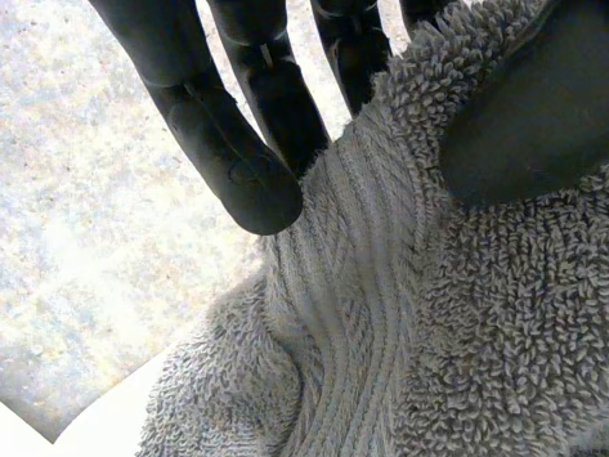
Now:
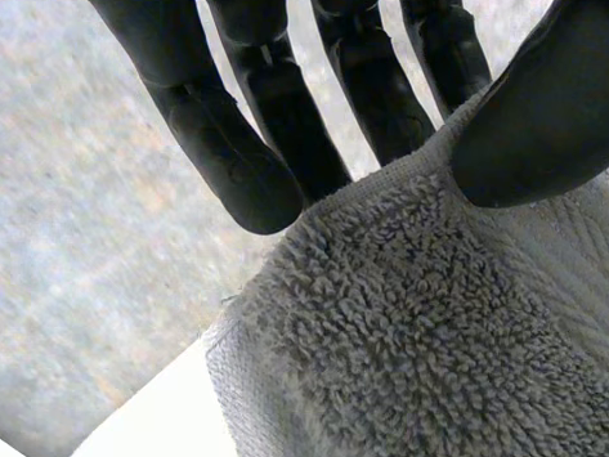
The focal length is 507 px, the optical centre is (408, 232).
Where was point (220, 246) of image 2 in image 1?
[221, 244]
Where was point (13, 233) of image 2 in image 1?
[31, 219]
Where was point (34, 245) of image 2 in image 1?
[49, 231]
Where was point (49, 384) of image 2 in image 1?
[53, 359]
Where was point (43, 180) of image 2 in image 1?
[62, 173]
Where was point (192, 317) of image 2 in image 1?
[188, 308]
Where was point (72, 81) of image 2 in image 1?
[97, 83]
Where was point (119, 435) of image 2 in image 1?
[113, 413]
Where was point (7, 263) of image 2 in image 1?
[23, 246]
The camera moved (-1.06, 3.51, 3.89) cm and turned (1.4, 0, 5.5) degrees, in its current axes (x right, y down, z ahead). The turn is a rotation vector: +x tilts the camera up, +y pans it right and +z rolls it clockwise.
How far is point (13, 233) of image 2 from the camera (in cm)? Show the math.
Same point in image 1: (31, 219)
Lens distortion: small
With the camera's turn undone = (31, 219) rotated by (-1.4, 0, -5.5) degrees = (32, 268)
Disparity in y = 268 - 233 = 35 px
Pixels from centre = 268 - 232 = 36 px
Depth = (focal length * move down - pixels from centre * move ahead) / disparity = (507 * 3.51 - 36 * 3.89) / 35 = (1779.57 - 140.04) / 35 = 1639.53 / 35 = 46.8 cm
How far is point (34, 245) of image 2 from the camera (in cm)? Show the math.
Same point in image 1: (49, 231)
Lens distortion: small
With the camera's turn undone = (49, 231) rotated by (-1.4, 0, -5.5) degrees = (51, 278)
Disparity in y = 278 - 245 = 33 px
Pixels from centre = 278 - 232 = 46 px
Depth = (focal length * move down - pixels from centre * move ahead) / disparity = (507 * 3.51 - 46 * 3.89) / 33 = (1779.57 - 178.94) / 33 = 1600.63 / 33 = 48.5 cm
